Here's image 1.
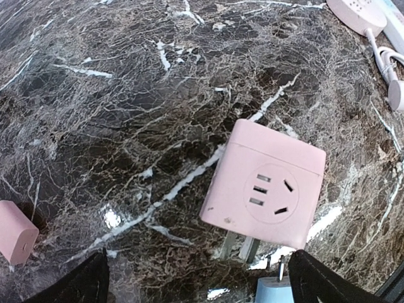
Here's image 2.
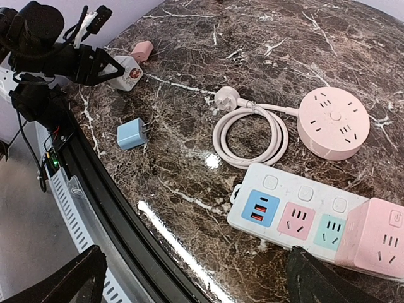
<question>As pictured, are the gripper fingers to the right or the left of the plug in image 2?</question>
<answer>Right</answer>
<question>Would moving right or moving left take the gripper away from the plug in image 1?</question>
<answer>Left</answer>
